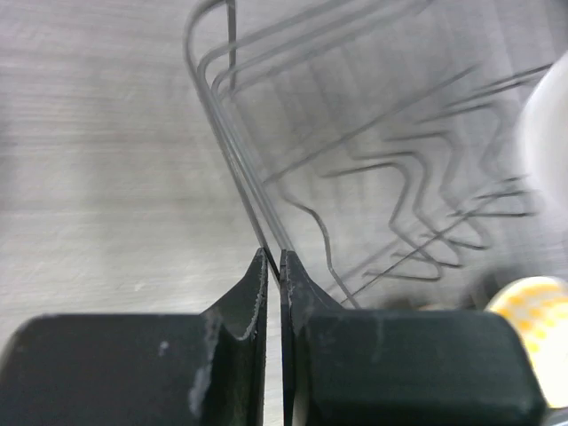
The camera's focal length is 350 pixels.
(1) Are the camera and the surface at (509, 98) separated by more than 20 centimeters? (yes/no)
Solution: yes
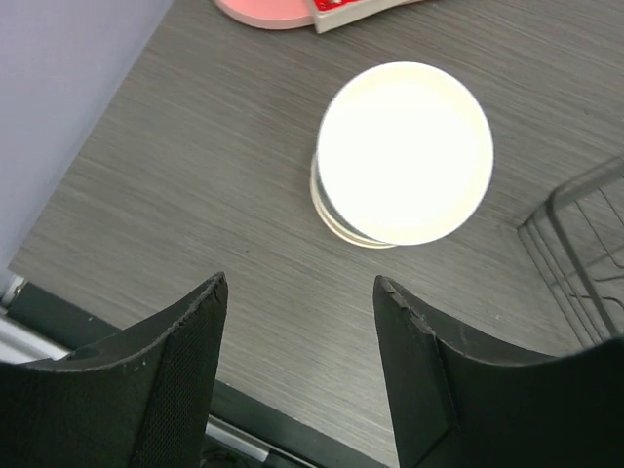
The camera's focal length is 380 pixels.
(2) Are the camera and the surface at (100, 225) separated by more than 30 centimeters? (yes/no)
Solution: yes
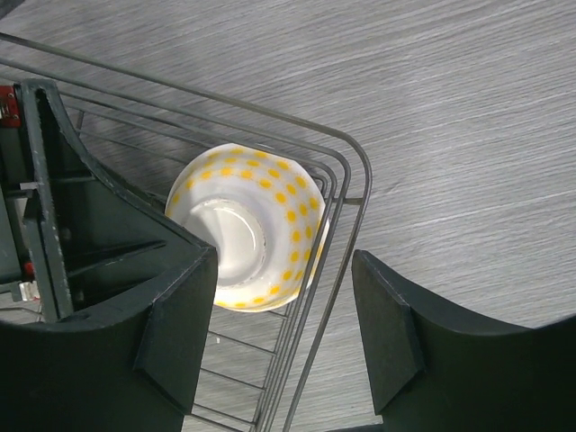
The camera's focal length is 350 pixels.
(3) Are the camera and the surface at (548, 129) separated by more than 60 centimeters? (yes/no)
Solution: no
